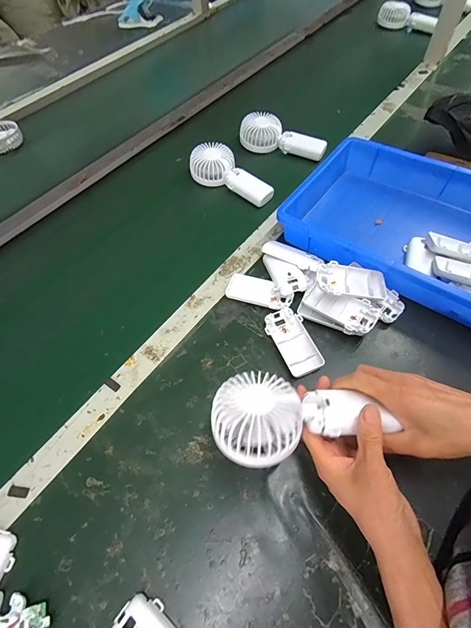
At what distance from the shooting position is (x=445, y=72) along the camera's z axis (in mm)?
844

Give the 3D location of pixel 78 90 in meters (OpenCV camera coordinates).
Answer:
(-0.450, -0.642, 0.919)

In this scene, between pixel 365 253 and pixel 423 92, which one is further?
pixel 423 92

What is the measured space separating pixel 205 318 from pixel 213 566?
28.2 cm

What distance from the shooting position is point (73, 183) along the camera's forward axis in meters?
0.661

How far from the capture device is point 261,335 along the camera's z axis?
443mm

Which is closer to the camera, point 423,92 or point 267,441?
point 267,441

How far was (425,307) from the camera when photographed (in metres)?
0.448

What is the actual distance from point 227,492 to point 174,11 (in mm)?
1630

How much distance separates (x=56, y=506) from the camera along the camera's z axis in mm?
345

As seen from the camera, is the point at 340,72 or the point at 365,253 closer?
the point at 365,253

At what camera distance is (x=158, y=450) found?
37.0 centimetres

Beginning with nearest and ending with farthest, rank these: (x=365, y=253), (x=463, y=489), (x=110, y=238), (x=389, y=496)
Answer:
(x=389, y=496)
(x=463, y=489)
(x=365, y=253)
(x=110, y=238)

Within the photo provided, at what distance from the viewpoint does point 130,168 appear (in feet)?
2.334

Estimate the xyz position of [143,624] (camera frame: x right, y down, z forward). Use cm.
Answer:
(-8.2, 27.6, 28.5)

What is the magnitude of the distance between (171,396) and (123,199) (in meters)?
0.462

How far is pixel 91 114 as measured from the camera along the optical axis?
94.6 cm

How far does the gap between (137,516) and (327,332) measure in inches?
12.30

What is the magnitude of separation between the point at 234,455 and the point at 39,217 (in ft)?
2.012

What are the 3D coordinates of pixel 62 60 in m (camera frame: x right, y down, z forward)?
(-0.554, -0.813, 1.025)

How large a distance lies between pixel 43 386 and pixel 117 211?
37.5 cm

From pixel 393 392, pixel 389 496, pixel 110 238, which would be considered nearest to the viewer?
pixel 389 496

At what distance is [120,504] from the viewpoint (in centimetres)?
34.3
